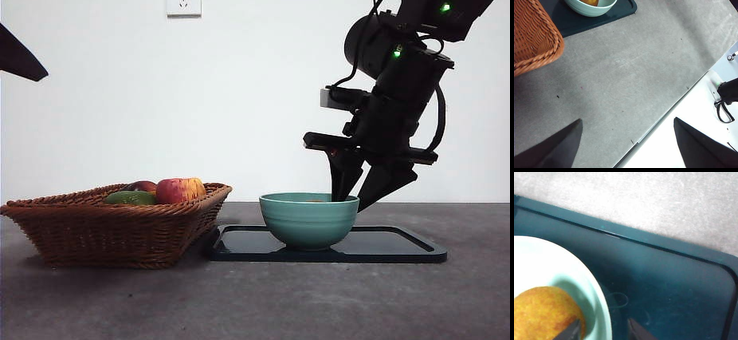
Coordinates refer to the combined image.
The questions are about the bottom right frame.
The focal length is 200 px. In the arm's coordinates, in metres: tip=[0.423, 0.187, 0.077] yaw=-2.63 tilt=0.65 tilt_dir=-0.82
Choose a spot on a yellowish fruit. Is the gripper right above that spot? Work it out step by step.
Yellowish fruit: pixel (524, 327)
Going straight down, the gripper lands at: (604, 325)
Gap right in the picture ≈ -0.044 m
Gap up in the picture ≈ -0.001 m
Picture right, in the arm's axes = (cos(yaw), sin(yaw)) = (cos(-2.63), sin(-2.63)) = (-0.872, -0.490)
Picture up, in the arm's axes = (-sin(yaw), cos(yaw)) = (0.490, -0.872)
Move = gap right × picture right + gap up × picture up = -0.044 × (-0.872, -0.490) + (-0.001) × (0.490, -0.872) = (0.038, 0.022) m
Target = tip + move = (0.423, 0.187) + (0.038, 0.022) = (0.461, 0.209) m
Length of the move = √(0.038² + 0.022²) = 0.044 m
Lined up (within 0.02 m)? 0.044 ≥ 0.02, so no
